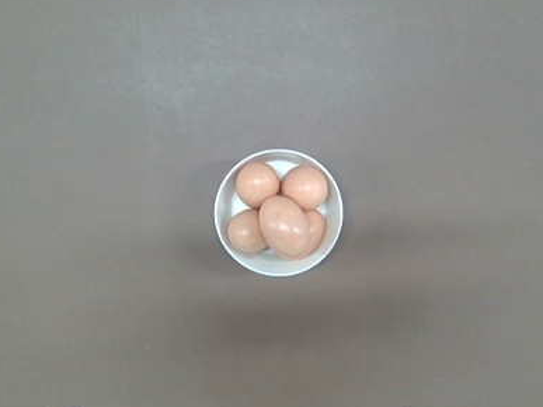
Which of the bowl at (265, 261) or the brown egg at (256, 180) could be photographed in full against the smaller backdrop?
the brown egg
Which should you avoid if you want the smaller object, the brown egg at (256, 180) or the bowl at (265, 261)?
the bowl
